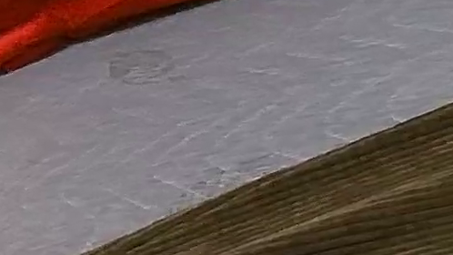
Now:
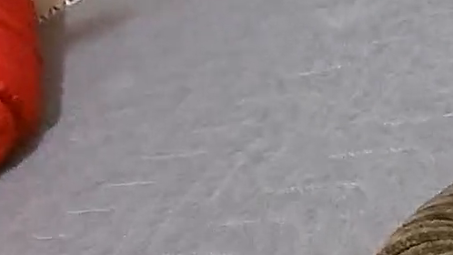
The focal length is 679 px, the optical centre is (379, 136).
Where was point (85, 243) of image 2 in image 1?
[426, 57]
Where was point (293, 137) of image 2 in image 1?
out of view
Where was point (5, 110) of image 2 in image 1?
out of view
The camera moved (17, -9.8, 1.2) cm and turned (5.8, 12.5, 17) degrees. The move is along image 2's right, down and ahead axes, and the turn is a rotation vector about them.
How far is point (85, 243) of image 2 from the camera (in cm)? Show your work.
Match in image 1: (426, 57)
Lens distortion: too large to triangulate
Depth ≈ 57.9 cm
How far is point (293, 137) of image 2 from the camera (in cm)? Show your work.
Match in image 1: out of view, so can't triangulate
Depth ≈ 57.1 cm
